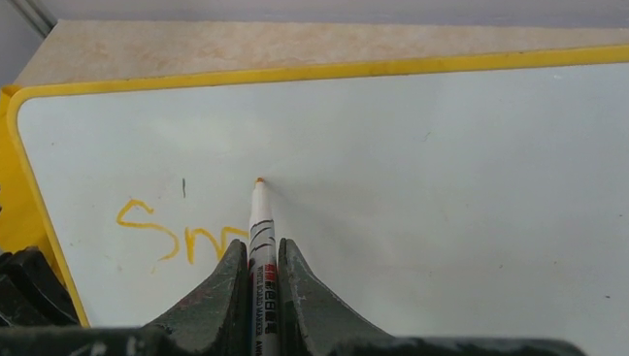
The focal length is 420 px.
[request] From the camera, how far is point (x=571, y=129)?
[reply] 0.168 m
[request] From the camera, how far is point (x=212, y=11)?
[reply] 0.609 m
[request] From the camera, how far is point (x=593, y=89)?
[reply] 0.161 m
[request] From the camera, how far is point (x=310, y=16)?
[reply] 0.575 m
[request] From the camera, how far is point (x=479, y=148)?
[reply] 0.177 m
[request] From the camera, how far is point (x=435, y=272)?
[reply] 0.203 m
